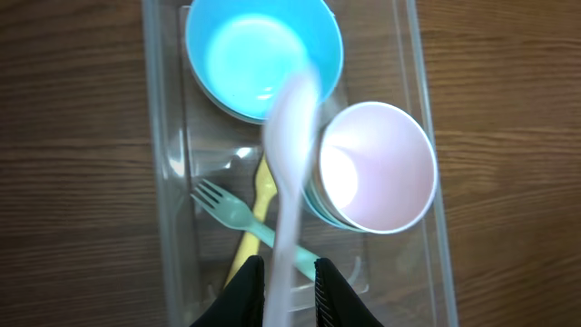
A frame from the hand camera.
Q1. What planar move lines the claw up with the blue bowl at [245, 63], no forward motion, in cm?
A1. Left by 4 cm, up by 4 cm

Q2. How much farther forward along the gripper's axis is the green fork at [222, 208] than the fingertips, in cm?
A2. 14 cm

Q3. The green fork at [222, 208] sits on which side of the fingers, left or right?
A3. Left

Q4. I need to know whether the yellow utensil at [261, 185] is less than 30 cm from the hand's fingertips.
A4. Yes

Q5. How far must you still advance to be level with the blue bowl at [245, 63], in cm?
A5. 20 cm

